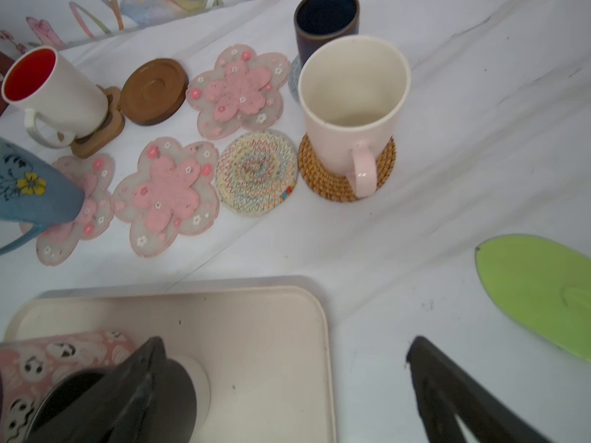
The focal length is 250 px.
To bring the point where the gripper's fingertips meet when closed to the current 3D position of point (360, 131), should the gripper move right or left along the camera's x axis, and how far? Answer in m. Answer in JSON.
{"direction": "right", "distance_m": 0.051}

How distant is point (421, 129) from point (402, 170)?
52 millimetres

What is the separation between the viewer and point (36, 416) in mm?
160

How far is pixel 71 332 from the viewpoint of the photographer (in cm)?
28.2

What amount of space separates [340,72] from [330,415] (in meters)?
0.28

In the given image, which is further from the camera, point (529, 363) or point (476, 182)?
point (476, 182)

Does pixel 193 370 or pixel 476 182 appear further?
pixel 476 182

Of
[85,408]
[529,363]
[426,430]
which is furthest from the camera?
[529,363]

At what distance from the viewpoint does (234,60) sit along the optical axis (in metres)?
0.35

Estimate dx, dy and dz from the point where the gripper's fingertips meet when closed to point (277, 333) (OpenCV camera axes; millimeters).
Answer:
(-13, 56, 149)

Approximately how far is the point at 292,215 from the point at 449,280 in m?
0.16

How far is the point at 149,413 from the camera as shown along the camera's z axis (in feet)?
0.28

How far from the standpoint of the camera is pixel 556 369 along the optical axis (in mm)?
208

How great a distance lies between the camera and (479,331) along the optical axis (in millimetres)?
222

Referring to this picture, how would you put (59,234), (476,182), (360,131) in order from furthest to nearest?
(59,234) > (476,182) > (360,131)

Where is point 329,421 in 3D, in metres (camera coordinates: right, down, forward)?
(0.028, 0.159, 0.221)

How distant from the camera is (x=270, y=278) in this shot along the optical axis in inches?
10.39

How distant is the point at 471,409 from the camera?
6.9 cm

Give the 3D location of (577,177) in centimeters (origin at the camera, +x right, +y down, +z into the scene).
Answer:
(26.1, -3.8, 24.0)

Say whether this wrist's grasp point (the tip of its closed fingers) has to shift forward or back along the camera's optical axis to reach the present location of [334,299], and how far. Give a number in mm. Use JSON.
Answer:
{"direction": "forward", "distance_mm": 151}

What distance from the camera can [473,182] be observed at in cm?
25.5

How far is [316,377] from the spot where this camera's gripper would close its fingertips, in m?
0.16

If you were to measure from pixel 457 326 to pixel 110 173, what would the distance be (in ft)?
1.44

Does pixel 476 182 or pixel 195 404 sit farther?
pixel 476 182

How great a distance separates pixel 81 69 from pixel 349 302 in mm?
570

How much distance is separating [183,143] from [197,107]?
2.10 inches

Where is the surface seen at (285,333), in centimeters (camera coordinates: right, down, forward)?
(-1.0, 10.0, 24.4)
